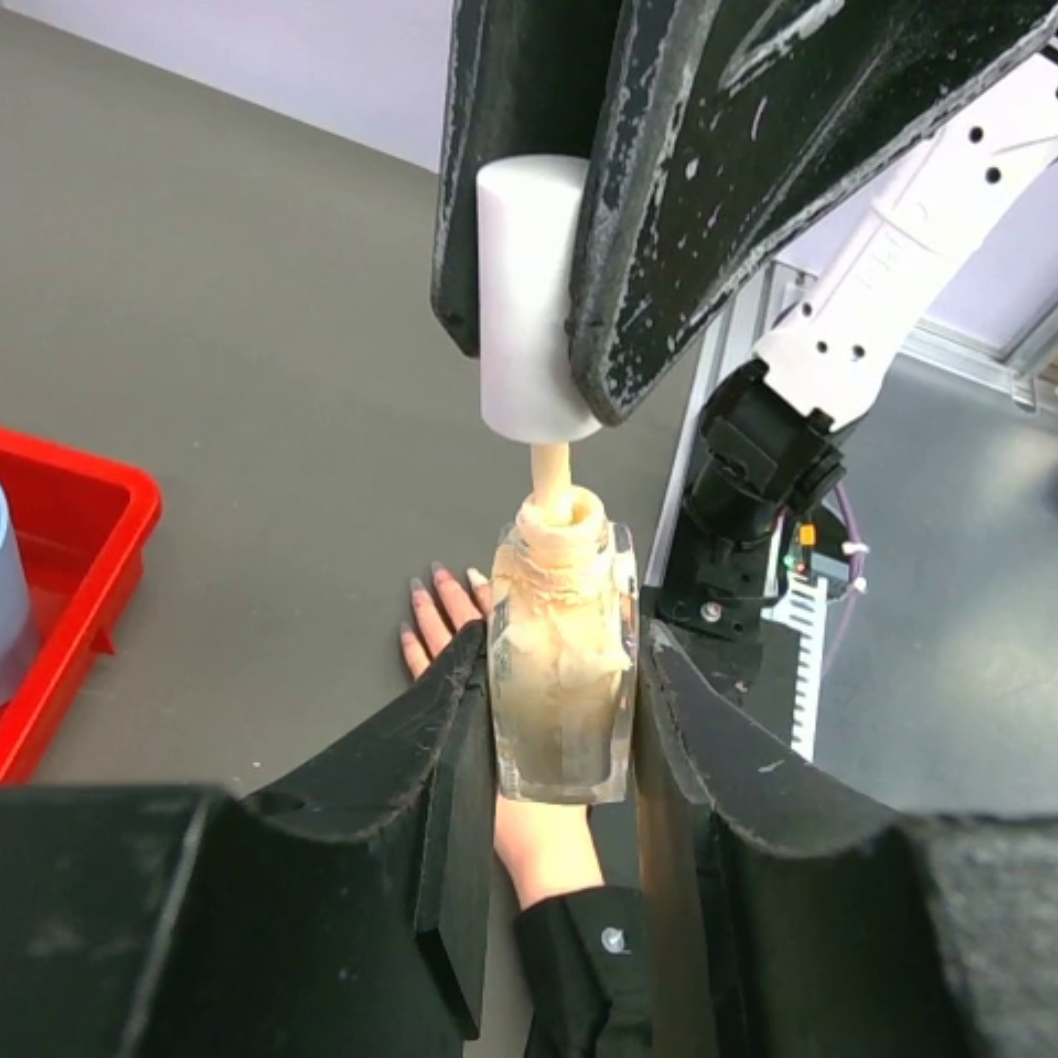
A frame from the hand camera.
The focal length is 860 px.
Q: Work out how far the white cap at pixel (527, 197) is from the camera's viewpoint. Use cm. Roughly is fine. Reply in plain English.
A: The depth is 9 centimeters.
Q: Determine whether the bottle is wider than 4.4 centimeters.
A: No.
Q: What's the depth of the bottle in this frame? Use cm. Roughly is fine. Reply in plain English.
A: Looks like 11 centimeters.
